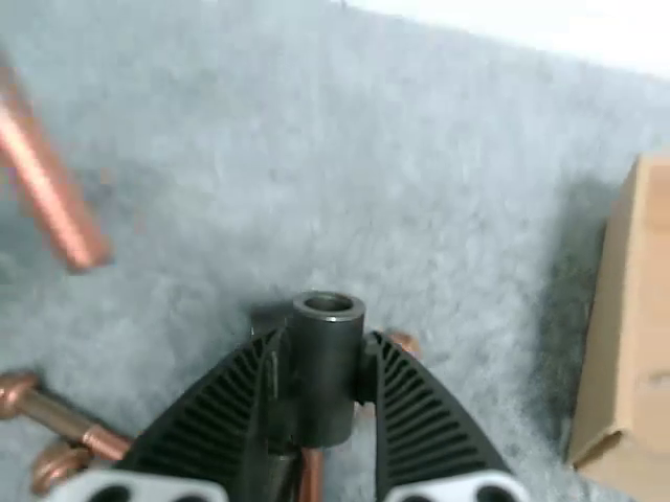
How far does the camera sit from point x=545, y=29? 37.9 cm, roughly.
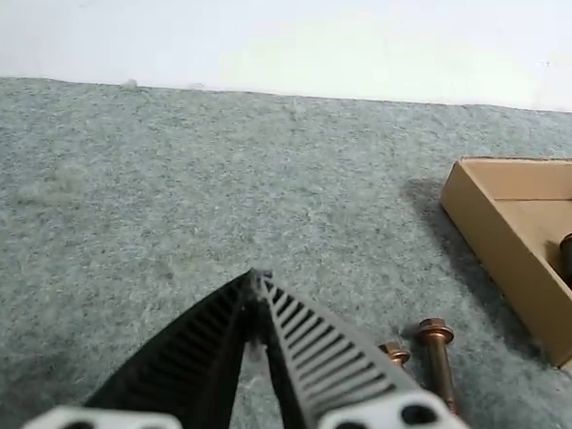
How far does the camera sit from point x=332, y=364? 9.2 cm, roughly.
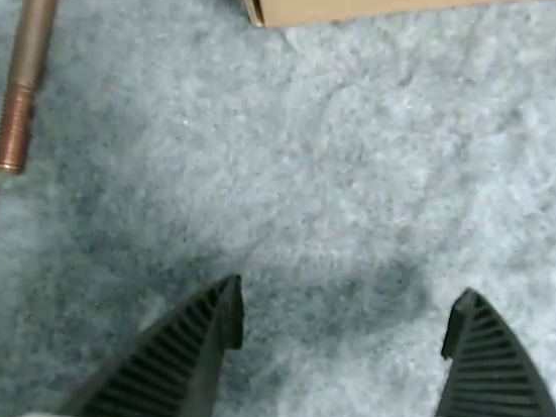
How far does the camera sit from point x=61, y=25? 15.4 cm, roughly.
